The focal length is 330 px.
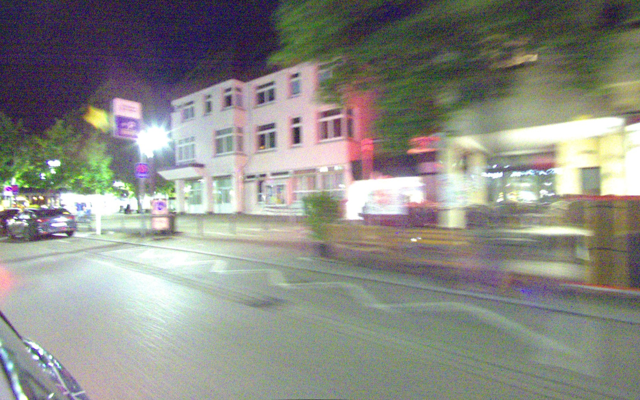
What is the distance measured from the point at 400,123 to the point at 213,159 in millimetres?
25549

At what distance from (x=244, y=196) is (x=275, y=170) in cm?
422

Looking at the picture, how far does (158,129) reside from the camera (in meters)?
40.0

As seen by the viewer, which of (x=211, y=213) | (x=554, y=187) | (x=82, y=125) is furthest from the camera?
(x=82, y=125)

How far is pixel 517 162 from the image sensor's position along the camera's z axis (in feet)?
48.5

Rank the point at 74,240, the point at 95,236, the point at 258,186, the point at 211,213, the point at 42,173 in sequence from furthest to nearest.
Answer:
the point at 211,213 → the point at 258,186 → the point at 42,173 → the point at 95,236 → the point at 74,240

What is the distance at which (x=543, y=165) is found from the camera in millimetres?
14068

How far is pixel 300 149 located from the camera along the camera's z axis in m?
25.0

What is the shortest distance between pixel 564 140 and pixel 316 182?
16.1 meters

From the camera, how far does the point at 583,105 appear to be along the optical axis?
846cm

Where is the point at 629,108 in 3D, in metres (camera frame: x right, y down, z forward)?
(7.51, -2.09, 7.95)

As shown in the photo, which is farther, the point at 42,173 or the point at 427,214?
the point at 42,173

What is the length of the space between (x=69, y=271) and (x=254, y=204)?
2029cm

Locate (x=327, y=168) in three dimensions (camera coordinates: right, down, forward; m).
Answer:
(0.87, -2.12, 23.94)

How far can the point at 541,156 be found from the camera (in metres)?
14.3

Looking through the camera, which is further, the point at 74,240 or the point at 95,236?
the point at 95,236

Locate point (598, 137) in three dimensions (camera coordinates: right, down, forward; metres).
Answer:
(8.76, -1.86, 10.30)

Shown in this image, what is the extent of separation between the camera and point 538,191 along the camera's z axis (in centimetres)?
1417

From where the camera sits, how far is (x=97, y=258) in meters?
10.0

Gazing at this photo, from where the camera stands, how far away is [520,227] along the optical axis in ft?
35.3

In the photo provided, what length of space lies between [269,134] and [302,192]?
5616mm

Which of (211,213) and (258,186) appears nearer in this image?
(258,186)

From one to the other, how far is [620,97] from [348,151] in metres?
15.6
